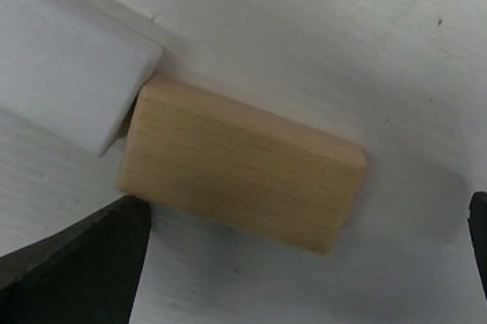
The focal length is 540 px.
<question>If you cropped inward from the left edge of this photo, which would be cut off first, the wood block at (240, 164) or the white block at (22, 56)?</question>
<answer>The white block.</answer>
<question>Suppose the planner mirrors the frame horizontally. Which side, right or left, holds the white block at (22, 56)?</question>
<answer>Right.</answer>
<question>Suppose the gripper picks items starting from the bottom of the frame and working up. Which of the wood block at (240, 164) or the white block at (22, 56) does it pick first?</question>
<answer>The wood block.</answer>
